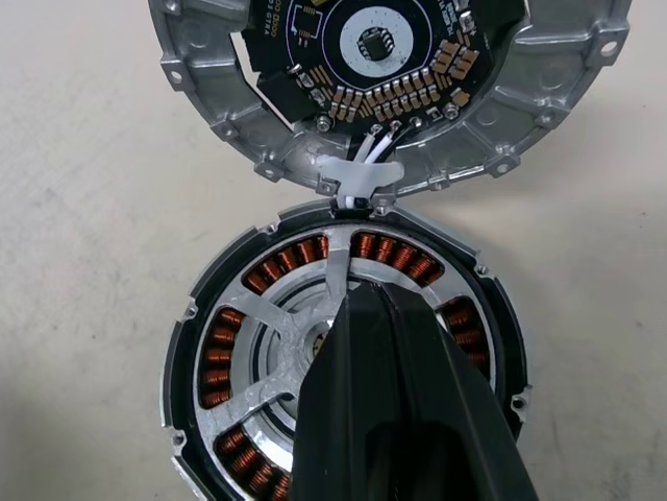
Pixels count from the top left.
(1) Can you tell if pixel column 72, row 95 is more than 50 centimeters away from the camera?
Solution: nope
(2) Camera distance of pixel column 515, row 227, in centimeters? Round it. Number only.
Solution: 14
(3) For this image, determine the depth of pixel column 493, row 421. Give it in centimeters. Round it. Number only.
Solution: 6
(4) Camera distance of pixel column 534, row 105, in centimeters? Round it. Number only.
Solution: 9
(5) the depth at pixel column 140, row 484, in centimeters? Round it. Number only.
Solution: 13
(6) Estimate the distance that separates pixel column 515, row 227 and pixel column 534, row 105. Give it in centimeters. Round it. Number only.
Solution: 6
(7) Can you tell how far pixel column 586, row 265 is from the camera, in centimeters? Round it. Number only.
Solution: 13
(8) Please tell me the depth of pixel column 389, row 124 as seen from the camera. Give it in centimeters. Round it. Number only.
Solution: 10
